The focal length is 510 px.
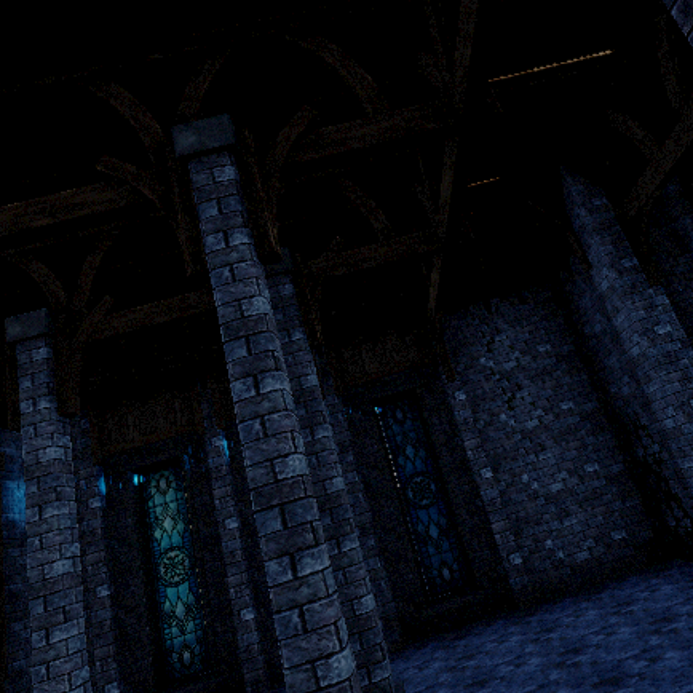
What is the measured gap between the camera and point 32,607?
7479 millimetres

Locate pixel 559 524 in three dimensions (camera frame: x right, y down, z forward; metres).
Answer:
(4.93, 4.08, 11.33)

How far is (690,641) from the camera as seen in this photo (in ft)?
21.0

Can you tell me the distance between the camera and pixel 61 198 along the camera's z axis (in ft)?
20.1

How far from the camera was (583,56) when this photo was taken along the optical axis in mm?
8450

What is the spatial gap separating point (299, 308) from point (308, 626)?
5.27 meters

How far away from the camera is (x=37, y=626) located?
7.39 metres

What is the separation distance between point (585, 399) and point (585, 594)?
14.3 ft

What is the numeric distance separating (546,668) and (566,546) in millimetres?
4483

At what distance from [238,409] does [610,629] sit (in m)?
7.17

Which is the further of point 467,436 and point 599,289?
point 467,436

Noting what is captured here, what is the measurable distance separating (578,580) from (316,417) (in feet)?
24.9

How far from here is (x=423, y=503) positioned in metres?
12.3

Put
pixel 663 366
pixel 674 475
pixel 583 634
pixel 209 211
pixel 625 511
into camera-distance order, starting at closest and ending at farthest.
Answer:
pixel 209 211, pixel 583 634, pixel 663 366, pixel 674 475, pixel 625 511

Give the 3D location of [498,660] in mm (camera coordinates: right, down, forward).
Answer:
(2533, 5136, 8225)

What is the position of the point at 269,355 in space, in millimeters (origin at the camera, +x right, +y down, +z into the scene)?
(-715, 82, 5034)

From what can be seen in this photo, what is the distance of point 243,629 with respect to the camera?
1145 centimetres

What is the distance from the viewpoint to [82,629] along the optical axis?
7.64 m

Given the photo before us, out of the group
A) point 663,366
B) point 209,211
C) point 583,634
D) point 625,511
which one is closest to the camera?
point 209,211

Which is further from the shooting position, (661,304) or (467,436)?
(467,436)

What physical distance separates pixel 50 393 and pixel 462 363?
341 inches

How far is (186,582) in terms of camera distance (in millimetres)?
12380

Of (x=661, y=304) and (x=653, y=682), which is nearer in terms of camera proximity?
(x=653, y=682)
